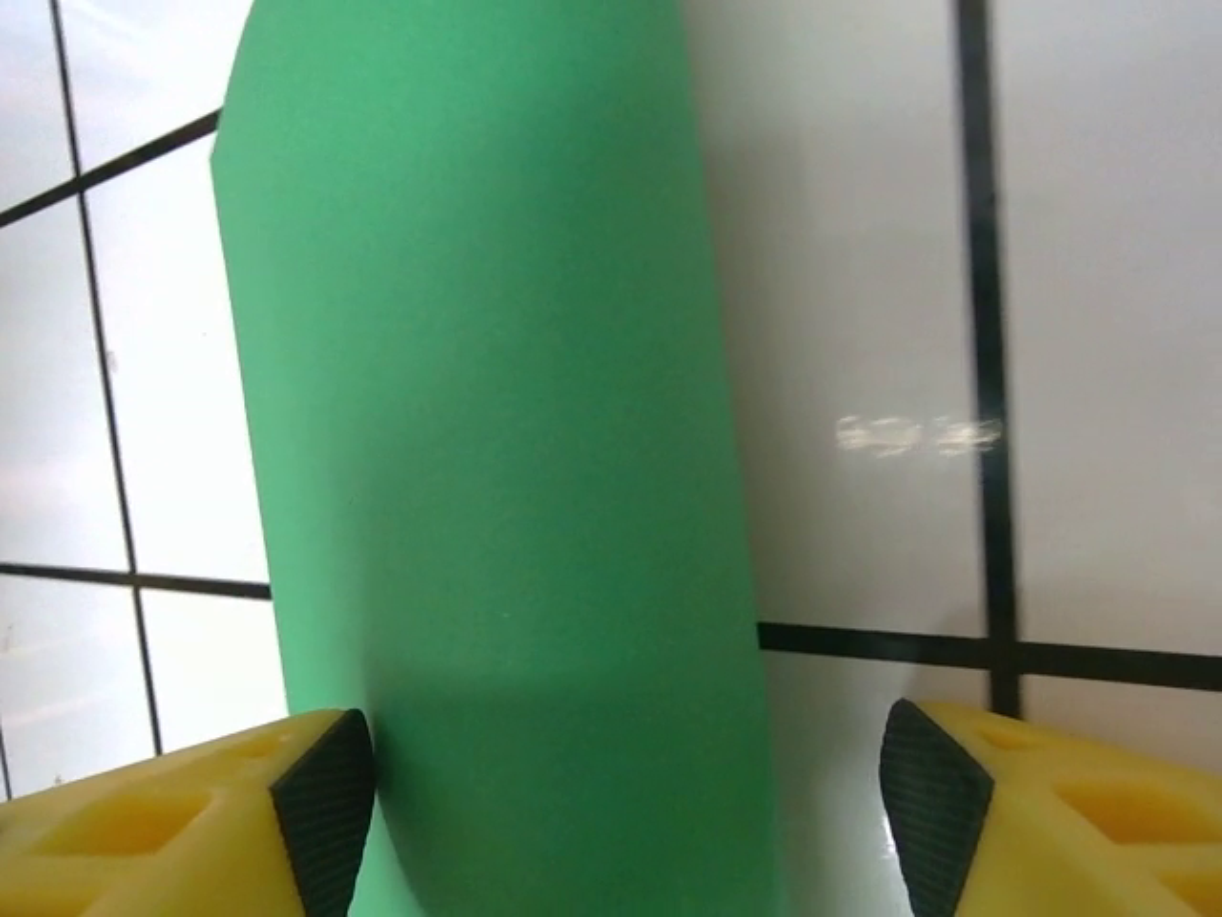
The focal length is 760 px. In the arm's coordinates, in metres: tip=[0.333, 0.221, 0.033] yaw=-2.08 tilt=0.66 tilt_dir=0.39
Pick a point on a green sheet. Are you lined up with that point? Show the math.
Green sheet: pixel (461, 195)
Where the gripper would land if lowered straight down: (627, 745)
Gap right in the picture ≈ -0.016 m
Gap up in the picture ≈ 0.067 m
Picture right, in the arm's axes = (cos(yaw), sin(yaw)) = (cos(-2.08), sin(-2.08)) = (-0.487, -0.873)
Picture up, in the arm's axes = (-sin(yaw), cos(yaw)) = (0.873, -0.487)
Move = gap right × picture right + gap up × picture up = -0.016 × (-0.487, -0.873) + 0.067 × (0.873, -0.487) = (0.066, -0.019) m
Goal = tip + move = (0.333, 0.221) + (0.066, -0.019) = (0.399, 0.202) m
Distance to move = √(0.066² + (-0.019)²) = 0.069 m
Lined up (within 0.02 m)? 0.069 ≥ 0.02, so no
